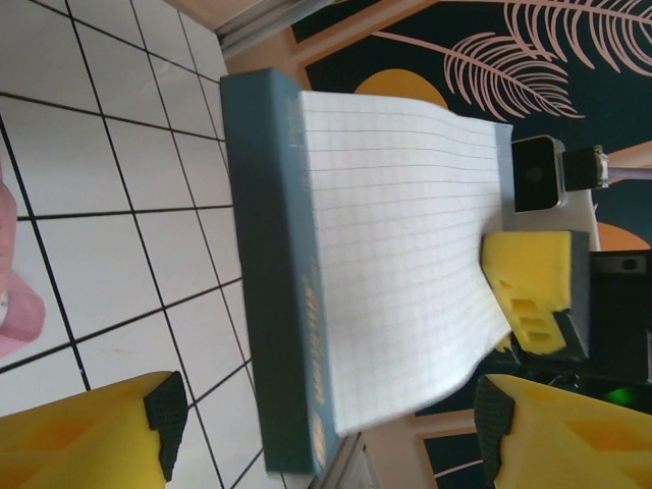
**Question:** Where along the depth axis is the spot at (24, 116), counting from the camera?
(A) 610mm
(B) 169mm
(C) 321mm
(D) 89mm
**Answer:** (C) 321mm

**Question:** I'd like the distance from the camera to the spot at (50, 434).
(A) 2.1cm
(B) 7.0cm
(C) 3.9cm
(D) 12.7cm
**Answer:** (B) 7.0cm

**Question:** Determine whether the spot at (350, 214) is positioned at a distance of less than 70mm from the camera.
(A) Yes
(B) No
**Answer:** (B) No

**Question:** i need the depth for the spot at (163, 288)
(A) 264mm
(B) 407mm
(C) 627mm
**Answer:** (B) 407mm

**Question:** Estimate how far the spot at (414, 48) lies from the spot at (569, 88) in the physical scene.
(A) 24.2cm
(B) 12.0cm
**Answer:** (A) 24.2cm

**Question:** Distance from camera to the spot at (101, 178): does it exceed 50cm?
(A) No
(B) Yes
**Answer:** (A) No

